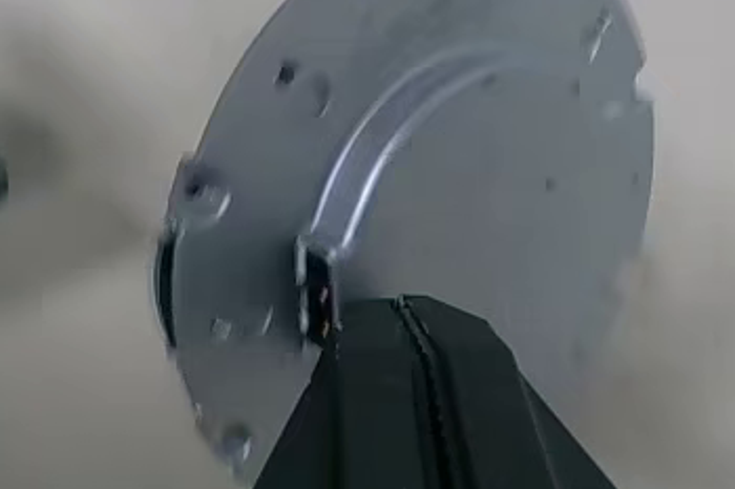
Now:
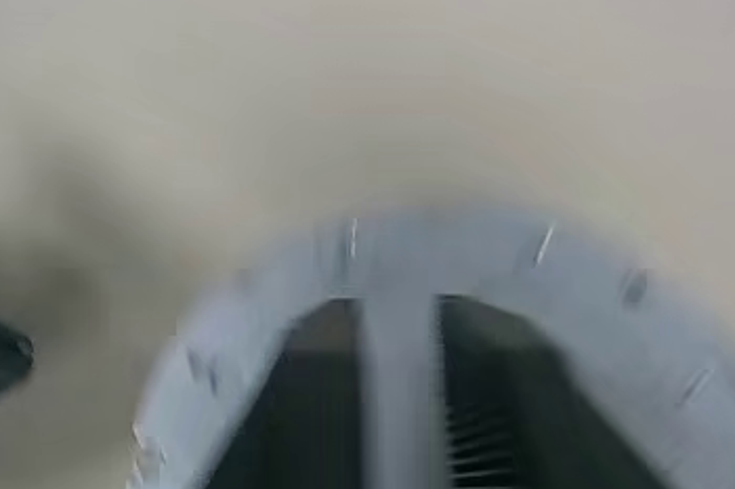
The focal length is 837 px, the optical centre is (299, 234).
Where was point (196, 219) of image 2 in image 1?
[144, 74]
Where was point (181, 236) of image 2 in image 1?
[131, 89]
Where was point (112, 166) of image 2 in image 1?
[66, 27]
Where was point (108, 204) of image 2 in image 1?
[63, 60]
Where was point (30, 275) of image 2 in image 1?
out of view
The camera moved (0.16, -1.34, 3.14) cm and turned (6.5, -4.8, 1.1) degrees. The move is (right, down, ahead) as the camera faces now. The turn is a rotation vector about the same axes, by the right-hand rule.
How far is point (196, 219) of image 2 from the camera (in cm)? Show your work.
Match in image 1: (144, 74)
Lens distortion: small
Corrected for the turn = (144, 74) rotated by (-6.5, 4.8, -1.1) degrees = (215, 174)
Shift in y = 174 - 219 = -45 px
Pixels from centre = 174 - 234 = -60 px
Depth = (focal length · move down - pixels from centre · move ahead) / shift = (837 · (-1.34) - (-60) · 3.14) / (-45) = (-1121.58 - (-188.4)) / (-45) = -933.18 / (-45) = 20.7 cm
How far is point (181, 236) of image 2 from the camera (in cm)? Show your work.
Match in image 1: (131, 89)
Lens distortion: small
Corrected for the turn = (131, 89) rotated by (-6.5, 4.8, -1.1) degrees = (203, 189)
Shift in y = 189 - 236 = -47 px
Pixels from centre = 189 - 234 = -45 px
Depth = (focal length · move down - pixels from centre · move ahead) / shift = (837 · (-1.34) - (-45) · 3.14) / (-47) = (-1121.58 - (-141.3)) / (-47) = -980.28 / (-47) = 20.9 cm
